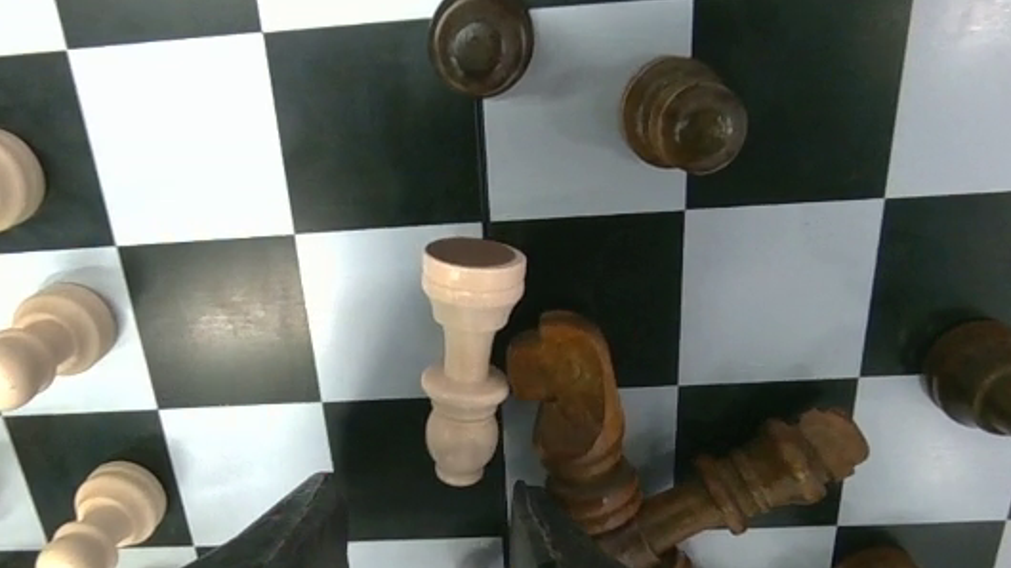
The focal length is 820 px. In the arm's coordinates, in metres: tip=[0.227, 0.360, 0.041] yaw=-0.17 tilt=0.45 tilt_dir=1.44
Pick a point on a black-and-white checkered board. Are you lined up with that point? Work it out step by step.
Black-and-white checkered board: pixel (1008, 161)
Going straight down, the gripper lands at: (427, 470)
Offset right in the image ~ 0.093 m
Offset up in the image ~ 0.057 m
Image right, in the arm's axes = (cos(yaw), sin(yaw)) = (cos(-0.17), sin(-0.17)) = (0.986, -0.169)
Image up, in the arm's axes = (-sin(yaw), cos(yaw)) = (0.169, 0.986)
Move = offset right * image right + offset up * image up = 0.093 * (0.986, -0.169) + 0.057 * (0.169, 0.986) = (0.101, 0.040) m
Goal = tip + move = (0.227, 0.360) + (0.101, 0.040) = (0.328, 0.400) m
Length of the move = sqrt(0.101**2 + 0.040**2) = 0.109 m
Lined up (within 0.02 m)? 0.109 >= 0.02, so no
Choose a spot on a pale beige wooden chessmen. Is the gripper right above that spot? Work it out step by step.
Pale beige wooden chessmen: pixel (474, 271)
Going straight down, the gripper lands at: (427, 470)
Offset right in the image ~ 0.008 m
Offset up in the image ~ 0.045 m
Image right, in the arm's axes = (cos(yaw), sin(yaw)) = (cos(-0.17), sin(-0.17)) = (0.986, -0.169)
Image up, in the arm's axes = (-sin(yaw), cos(yaw)) = (0.169, 0.986)
Move = offset right * image right + offset up * image up = 0.008 * (0.986, -0.169) + 0.045 * (0.169, 0.986) = (0.015, 0.043) m
Goal = tip + move = (0.227, 0.360) + (0.015, 0.043) = (0.242, 0.403) m
Length of the move = sqrt(0.015**2 + 0.043**2) = 0.046 m
Lined up (within 0.02 m)? 0.046 >= 0.02, so no
